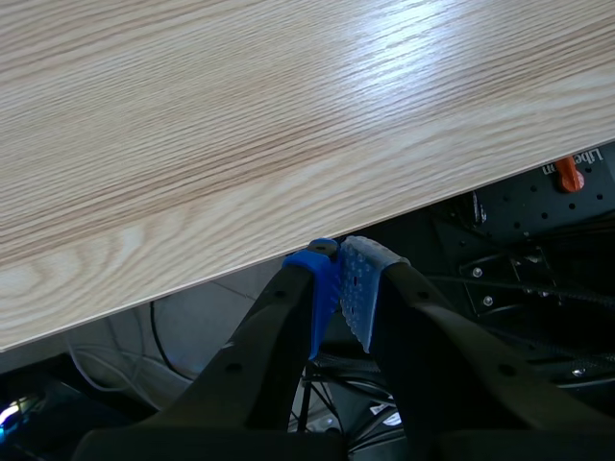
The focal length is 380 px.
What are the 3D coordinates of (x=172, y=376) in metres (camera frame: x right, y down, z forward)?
(-0.306, 0.308, 0.834)

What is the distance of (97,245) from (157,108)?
0.069m

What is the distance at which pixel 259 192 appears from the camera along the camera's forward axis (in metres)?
0.171

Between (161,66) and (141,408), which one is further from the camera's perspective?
(141,408)

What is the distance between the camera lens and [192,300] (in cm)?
85.2

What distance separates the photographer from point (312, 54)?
0.577 ft

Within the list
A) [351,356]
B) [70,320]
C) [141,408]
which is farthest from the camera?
[141,408]

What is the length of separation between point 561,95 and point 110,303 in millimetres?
225

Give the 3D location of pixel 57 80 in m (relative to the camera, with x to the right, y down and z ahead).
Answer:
(-0.121, -0.076, 0.179)

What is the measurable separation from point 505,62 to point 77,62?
0.664 ft

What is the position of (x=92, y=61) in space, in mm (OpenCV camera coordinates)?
(-104, -85, 179)

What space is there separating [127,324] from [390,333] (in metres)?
0.878

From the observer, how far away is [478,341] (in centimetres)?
7.4

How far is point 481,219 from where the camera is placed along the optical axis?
37.4 centimetres

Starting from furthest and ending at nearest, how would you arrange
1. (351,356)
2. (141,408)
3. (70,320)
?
(141,408) → (351,356) → (70,320)

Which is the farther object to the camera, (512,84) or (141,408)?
(141,408)

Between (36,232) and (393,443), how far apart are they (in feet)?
1.166

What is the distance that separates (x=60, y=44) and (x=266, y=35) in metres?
0.100

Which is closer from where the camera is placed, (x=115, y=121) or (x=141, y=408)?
(x=115, y=121)

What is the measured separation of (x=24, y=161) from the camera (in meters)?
0.176

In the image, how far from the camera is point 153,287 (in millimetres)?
169

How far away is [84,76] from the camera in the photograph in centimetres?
17.9

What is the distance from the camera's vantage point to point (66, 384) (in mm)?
759
